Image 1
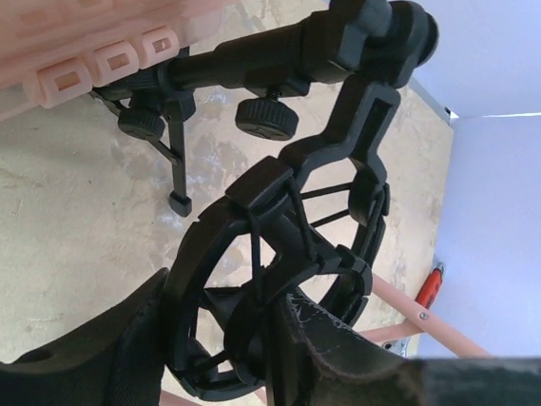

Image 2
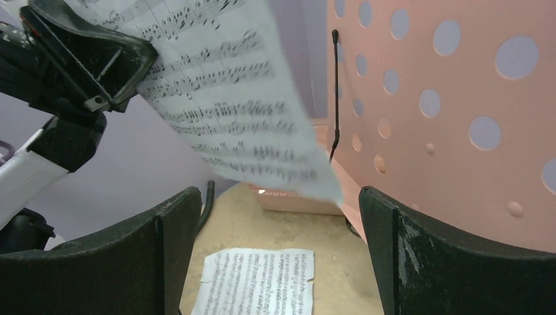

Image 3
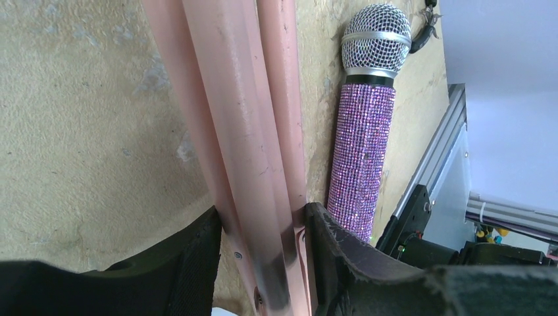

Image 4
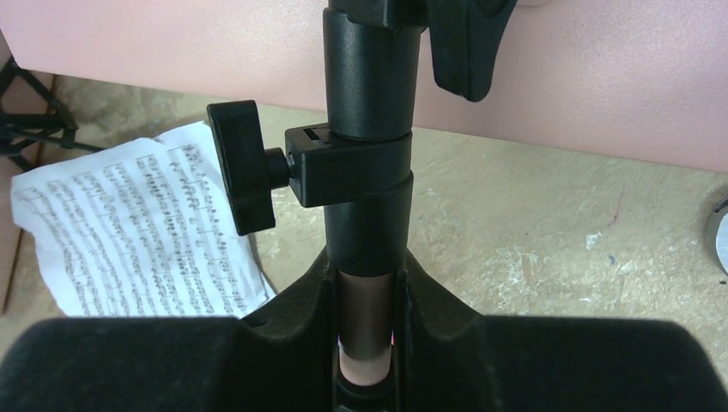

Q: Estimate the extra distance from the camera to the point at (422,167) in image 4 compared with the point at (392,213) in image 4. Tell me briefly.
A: Just about 17.1 centimeters.
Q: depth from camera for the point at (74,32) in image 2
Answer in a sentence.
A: I'd say 23.0 centimeters.
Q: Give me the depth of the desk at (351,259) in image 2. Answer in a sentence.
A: The depth is 71.3 centimeters.
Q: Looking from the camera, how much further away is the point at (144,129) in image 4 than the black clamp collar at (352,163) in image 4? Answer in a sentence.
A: It's 26.5 centimeters deeper.
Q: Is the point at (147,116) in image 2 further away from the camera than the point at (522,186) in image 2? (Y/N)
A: Y.
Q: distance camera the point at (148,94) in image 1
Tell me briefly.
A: 20.2 centimeters, roughly.
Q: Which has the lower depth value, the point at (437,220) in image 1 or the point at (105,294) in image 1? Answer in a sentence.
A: The point at (105,294) in image 1 sits closer.
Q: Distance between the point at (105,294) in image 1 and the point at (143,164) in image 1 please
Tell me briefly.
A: About 8.9 centimeters.
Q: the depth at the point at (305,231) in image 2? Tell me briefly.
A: Estimated at 79.8 centimeters.
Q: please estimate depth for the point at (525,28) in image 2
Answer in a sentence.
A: The camera is 13.1 centimeters from the point at (525,28) in image 2.
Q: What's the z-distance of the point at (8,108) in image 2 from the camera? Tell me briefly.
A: Looks like 57.3 centimeters.
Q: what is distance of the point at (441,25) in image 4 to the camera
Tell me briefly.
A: Roughly 7.2 centimeters from the viewpoint.
